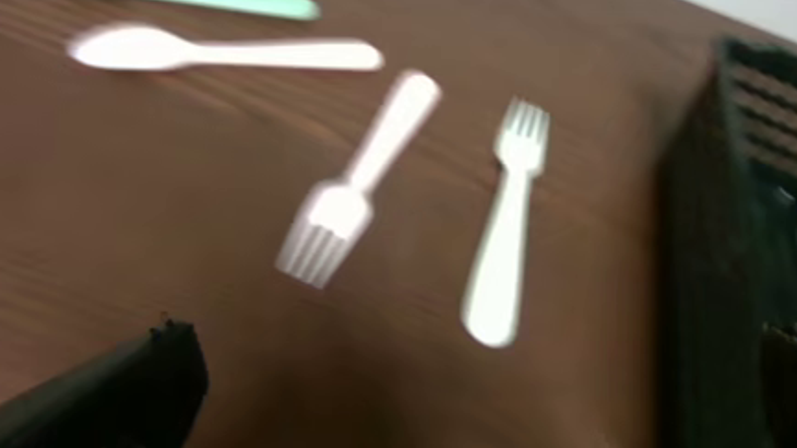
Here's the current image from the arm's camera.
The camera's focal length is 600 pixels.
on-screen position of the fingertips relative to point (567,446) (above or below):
above
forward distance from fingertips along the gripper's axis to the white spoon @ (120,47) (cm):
22.9
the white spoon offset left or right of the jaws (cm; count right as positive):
-18.4
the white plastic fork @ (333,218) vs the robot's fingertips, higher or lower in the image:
higher
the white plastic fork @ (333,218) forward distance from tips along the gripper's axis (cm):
16.5
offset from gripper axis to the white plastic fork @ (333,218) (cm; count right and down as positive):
-6.6, 8.3
